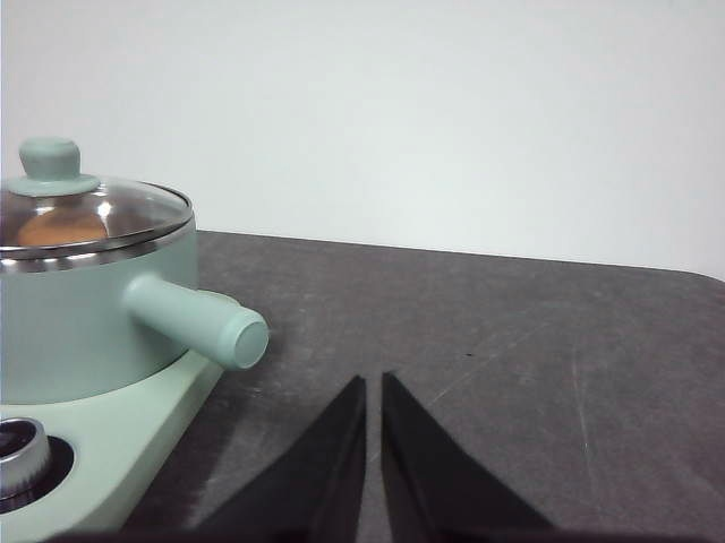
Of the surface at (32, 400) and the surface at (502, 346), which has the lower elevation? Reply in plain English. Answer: The surface at (502, 346) is lower.
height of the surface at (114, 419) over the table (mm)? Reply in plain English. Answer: Its height is 56 mm.
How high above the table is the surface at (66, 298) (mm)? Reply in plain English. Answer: It's 120 mm up.
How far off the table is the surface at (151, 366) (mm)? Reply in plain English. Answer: Its height is 63 mm.
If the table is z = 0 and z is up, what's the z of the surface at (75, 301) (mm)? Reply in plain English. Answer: It's 117 mm up.
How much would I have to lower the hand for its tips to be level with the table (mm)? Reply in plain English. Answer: The drop is 171 mm.
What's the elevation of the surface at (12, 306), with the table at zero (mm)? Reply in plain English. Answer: Its height is 117 mm.
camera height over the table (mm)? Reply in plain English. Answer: The camera is at 243 mm.
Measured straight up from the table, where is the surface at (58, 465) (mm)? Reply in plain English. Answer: Its height is 57 mm.
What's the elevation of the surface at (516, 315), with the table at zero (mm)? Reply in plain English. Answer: Its height is 0 mm.
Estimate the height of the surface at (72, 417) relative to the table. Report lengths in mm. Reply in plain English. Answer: Its height is 56 mm.
